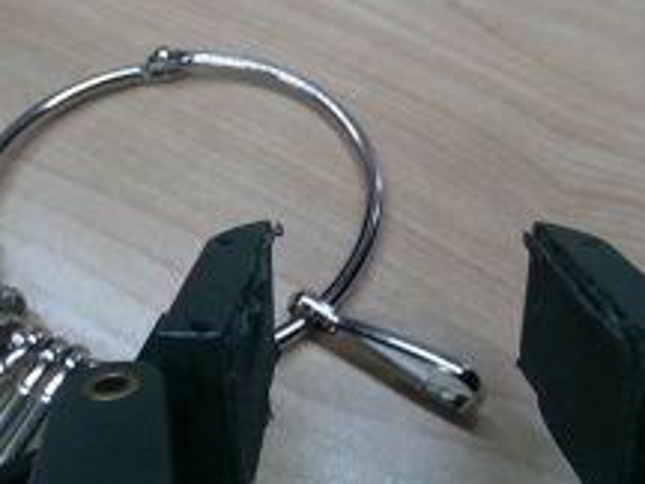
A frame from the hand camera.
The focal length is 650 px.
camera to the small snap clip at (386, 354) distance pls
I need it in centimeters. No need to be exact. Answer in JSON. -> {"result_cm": 12}
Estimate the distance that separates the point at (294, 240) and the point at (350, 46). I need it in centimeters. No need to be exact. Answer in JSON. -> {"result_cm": 6}
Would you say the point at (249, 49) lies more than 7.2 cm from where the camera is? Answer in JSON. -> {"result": true}
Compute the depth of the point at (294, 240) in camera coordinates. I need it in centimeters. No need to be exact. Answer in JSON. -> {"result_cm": 14}
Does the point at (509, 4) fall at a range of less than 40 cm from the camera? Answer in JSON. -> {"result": true}
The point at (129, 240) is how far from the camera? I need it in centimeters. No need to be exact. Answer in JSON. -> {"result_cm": 14}
